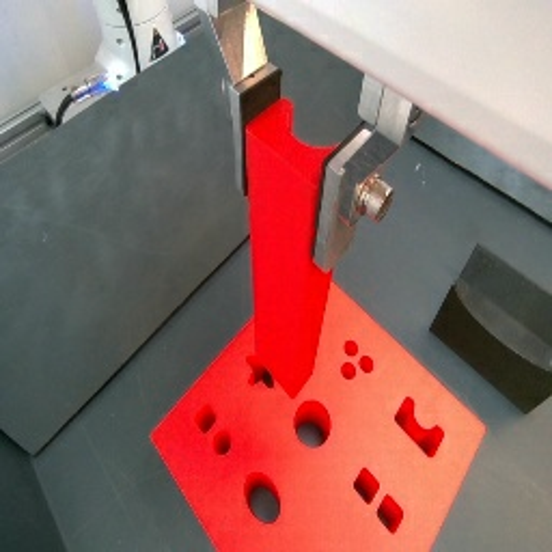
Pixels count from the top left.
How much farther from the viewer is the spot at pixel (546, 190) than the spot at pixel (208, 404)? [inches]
5.4
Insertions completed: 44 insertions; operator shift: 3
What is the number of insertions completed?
44 insertions
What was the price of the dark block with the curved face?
The photo cannot show its price.
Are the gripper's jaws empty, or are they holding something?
The jaws are holding a long red piece.
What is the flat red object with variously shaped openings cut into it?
It appears to be a board with holes for inserting shaped pieces.
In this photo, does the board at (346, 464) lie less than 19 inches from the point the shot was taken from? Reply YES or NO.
YES
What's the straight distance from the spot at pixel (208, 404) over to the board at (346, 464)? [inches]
5.4
